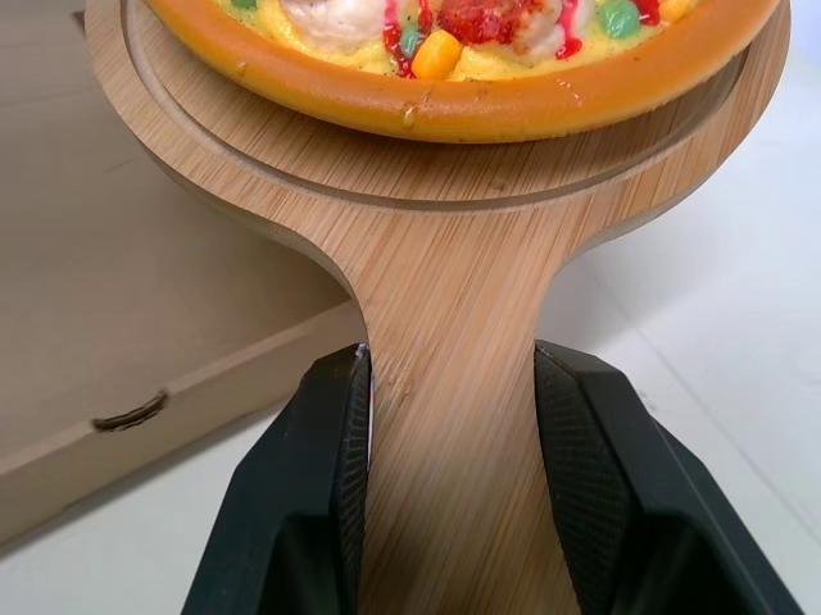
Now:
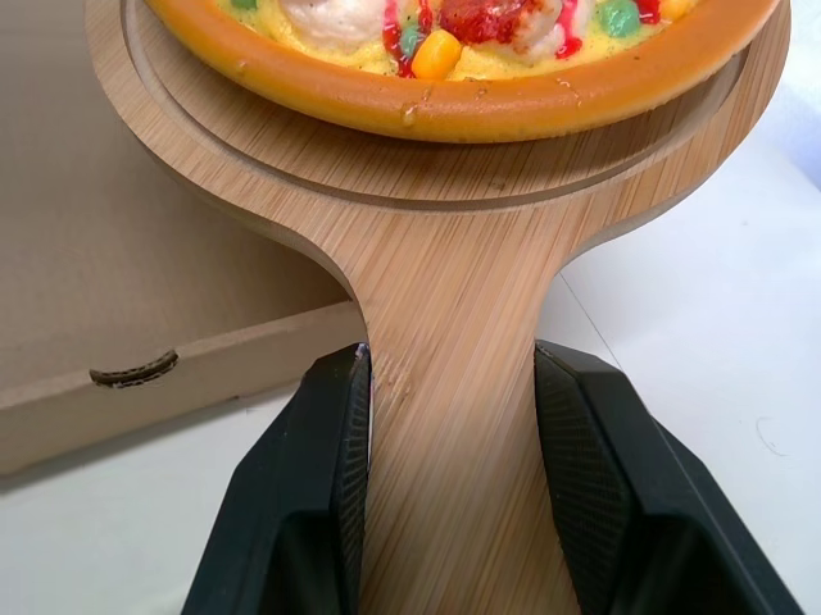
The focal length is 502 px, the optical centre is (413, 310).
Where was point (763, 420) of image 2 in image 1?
[798, 359]
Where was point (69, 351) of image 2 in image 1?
[84, 403]
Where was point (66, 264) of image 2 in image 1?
[71, 321]
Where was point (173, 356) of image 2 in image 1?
[164, 395]
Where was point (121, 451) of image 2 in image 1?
[142, 489]
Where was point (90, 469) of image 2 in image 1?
[117, 510]
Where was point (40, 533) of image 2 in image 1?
[80, 574]
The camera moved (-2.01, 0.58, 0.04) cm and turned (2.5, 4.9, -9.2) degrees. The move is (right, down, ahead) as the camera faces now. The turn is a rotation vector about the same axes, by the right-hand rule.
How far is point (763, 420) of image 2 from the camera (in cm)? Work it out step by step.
Match in image 1: (798, 359)
Lens distortion: small
Without the rotation = (798, 359) rotated by (-2.5, -4.9, 9.2) degrees = (723, 432)
Shift in x = 723 − 763 = -40 px
Pixels from centre = 723 − 413 = 310 px
Depth = (focal length × move right − pixels from centre × move ahead) / shift = (502 × (-2.01) − 310 × 0.04) / (-40) = (-1009.02 − 12.4) / (-40) = -1021.42 / (-40) = 25.5 cm
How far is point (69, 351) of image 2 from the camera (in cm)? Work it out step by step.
Match in image 1: (84, 403)
Lens distortion: small
Without the rotation = (84, 403) rotated by (-2.5, -4.9, 9.2) degrees = (3, 371)
Shift in x = 3 − 69 = -66 px
Pixels from centre = 3 − 413 = -410 px
Depth = (focal length × move right − pixels from centre × move ahead) / shift = (502 × (-2.01) − (-410) × 0.04) / (-66) = (-1009.02 − (-16.4)) / (-66) = -992.62 / (-66) = 15.0 cm
